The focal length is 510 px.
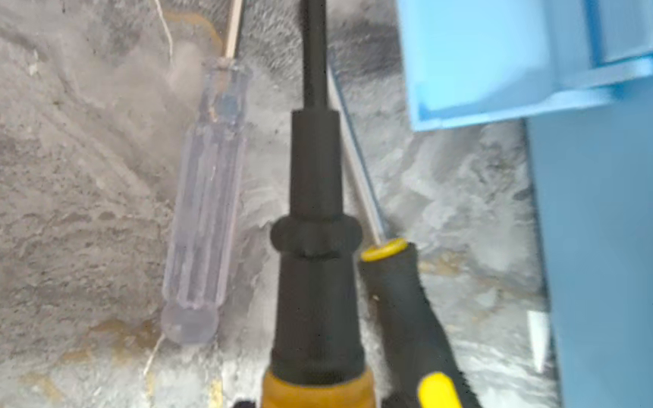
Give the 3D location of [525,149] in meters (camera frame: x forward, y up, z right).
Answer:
(0.171, 0.018, 0.066)

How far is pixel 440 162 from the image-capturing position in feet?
0.543

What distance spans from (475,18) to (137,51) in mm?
97

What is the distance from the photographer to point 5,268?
0.146m

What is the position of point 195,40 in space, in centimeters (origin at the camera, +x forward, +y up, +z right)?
(15.0, 4.7, -4.0)

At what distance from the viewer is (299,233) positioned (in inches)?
3.40

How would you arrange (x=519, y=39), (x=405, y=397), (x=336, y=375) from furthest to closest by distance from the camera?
(x=405, y=397) > (x=519, y=39) > (x=336, y=375)

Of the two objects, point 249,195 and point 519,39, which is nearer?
point 519,39

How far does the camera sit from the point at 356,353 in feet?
0.293

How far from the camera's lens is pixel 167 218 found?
0.152 m

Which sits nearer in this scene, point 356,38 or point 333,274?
point 333,274

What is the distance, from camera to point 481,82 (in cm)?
13.0

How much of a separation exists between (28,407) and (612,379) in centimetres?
15.9

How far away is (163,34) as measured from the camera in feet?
0.487

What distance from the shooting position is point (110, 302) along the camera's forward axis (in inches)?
5.95

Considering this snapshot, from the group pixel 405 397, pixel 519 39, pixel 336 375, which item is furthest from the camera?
pixel 405 397

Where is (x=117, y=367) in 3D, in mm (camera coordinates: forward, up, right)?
(153, -43, -60)

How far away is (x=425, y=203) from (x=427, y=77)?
1.88 inches

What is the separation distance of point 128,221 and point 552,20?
0.416 feet

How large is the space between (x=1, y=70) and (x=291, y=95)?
84 mm

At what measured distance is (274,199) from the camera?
15.7 centimetres

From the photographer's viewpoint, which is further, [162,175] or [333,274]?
[162,175]

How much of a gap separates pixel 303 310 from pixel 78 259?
0.302ft
